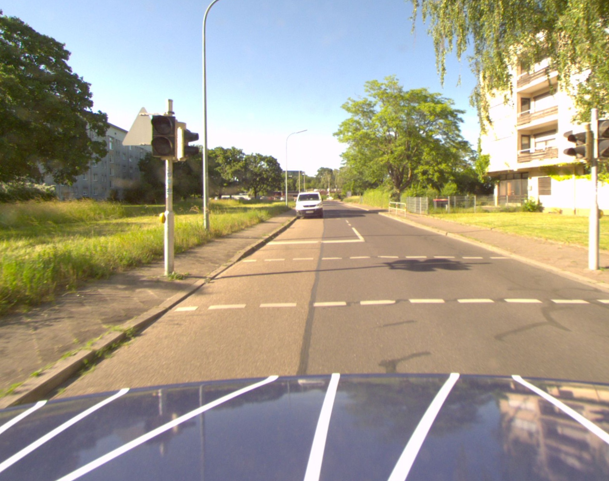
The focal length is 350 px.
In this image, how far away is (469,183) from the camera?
6257cm

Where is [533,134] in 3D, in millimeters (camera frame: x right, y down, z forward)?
(17148, -7804, 23974)

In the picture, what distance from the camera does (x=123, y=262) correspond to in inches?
306

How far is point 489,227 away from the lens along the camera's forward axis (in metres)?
15.1

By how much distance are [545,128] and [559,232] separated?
1509cm

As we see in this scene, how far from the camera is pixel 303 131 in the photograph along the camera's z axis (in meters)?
38.5

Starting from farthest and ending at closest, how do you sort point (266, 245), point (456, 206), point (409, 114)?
point (409, 114)
point (456, 206)
point (266, 245)

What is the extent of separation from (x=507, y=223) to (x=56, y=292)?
1723cm

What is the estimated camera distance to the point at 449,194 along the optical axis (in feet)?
101

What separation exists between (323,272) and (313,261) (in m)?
1.27

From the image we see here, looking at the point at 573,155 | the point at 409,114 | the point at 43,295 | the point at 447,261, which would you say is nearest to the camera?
the point at 43,295

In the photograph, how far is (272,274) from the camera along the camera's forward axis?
25.8 ft

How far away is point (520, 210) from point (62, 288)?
2651 cm

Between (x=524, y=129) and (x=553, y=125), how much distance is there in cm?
185

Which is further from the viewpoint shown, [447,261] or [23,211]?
[23,211]

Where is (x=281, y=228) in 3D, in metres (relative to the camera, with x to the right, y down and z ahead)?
(-1.06, -0.63, 17.61)

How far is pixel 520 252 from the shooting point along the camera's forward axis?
31.2 ft

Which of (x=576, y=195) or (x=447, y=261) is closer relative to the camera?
(x=447, y=261)

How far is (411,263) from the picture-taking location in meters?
8.60

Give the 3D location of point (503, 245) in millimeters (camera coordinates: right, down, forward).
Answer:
(6513, 163, 10960)

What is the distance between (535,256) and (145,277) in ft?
31.2

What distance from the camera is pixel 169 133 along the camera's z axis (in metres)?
6.34

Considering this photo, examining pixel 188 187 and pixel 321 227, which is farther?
pixel 188 187
